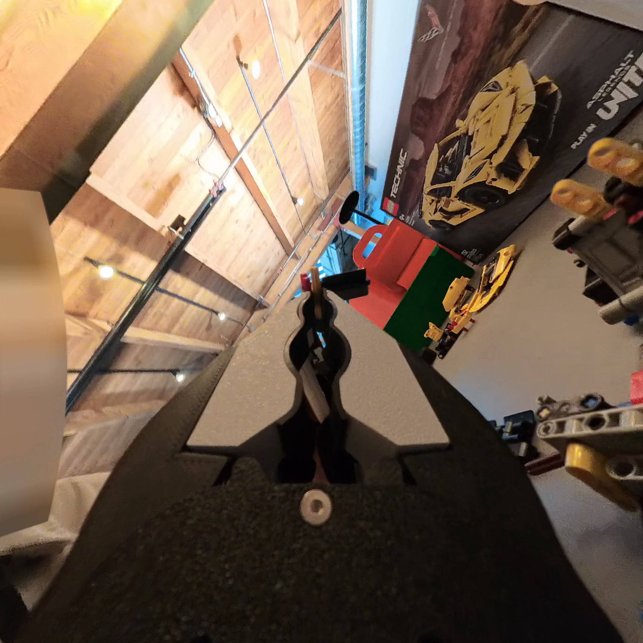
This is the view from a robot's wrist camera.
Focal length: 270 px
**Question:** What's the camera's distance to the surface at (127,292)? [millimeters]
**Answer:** Around 3051 millimeters.

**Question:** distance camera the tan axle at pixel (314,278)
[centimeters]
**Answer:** About 13.3 centimeters from the camera.

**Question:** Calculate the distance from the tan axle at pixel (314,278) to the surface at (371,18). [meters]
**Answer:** I get 5.152 meters.

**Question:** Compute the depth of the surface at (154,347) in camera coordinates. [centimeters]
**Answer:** Somewhere near 387.9 centimeters.

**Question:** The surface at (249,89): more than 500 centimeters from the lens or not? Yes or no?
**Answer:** no

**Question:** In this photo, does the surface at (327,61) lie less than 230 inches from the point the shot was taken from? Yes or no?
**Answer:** yes

